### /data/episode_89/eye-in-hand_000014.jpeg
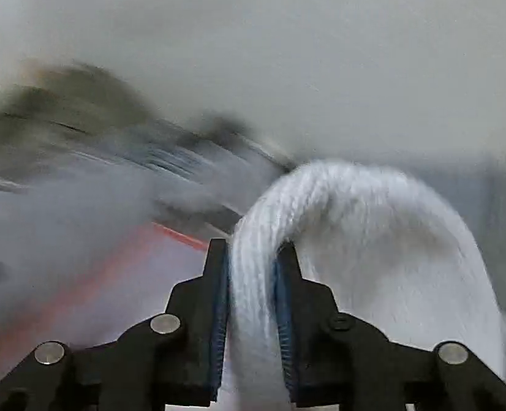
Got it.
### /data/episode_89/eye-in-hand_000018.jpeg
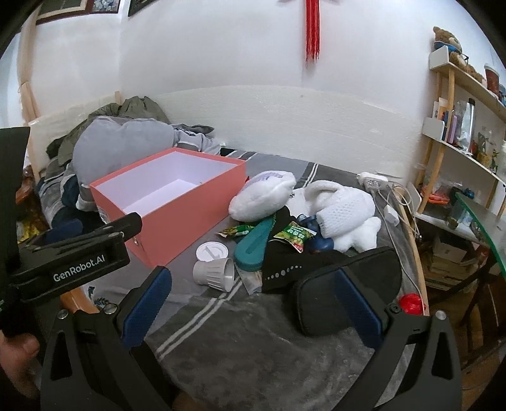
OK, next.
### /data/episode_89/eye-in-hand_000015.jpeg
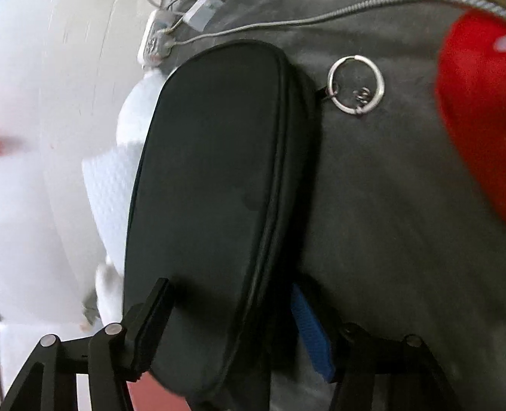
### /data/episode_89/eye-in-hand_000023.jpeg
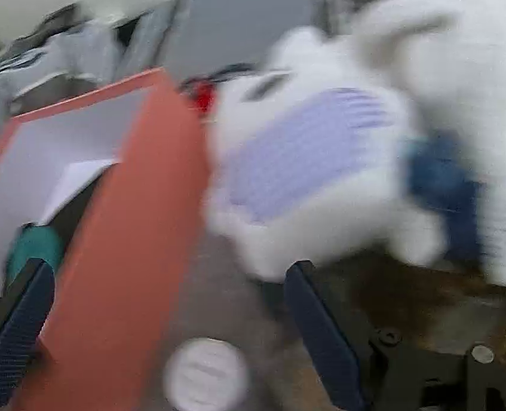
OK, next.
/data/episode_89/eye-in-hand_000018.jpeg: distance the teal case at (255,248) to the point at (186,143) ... 20.5 inches.
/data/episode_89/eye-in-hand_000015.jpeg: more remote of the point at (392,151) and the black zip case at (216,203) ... The black zip case at (216,203).
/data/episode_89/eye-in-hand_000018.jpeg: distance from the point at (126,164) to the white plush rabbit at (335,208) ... 22.6 inches.
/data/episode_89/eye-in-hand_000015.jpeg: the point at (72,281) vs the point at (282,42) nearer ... The point at (282,42).
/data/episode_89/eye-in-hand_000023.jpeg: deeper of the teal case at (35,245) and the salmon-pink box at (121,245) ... The teal case.
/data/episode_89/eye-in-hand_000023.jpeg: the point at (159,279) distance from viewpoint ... 12.8 inches.
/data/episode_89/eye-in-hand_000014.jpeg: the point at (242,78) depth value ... 32.9 inches.
